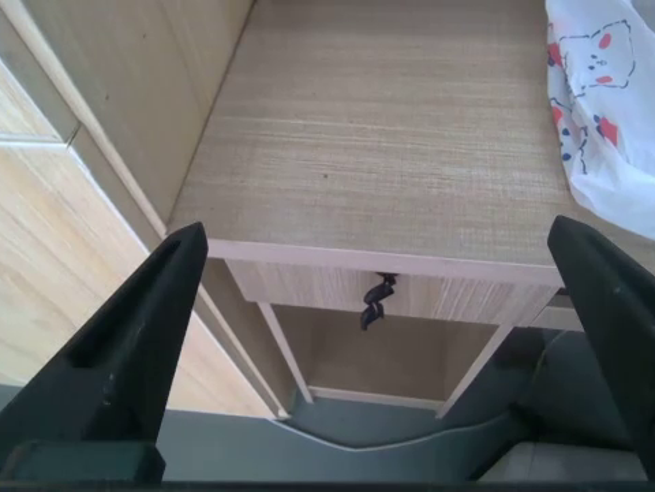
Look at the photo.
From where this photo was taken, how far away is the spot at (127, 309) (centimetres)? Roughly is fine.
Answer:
10
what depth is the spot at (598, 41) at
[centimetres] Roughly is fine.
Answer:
34
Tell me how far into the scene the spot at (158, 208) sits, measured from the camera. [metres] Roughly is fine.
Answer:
0.33
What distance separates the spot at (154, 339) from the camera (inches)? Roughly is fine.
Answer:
4
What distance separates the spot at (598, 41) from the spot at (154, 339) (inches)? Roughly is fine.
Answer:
15
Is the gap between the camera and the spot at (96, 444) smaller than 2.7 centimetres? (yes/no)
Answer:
No.
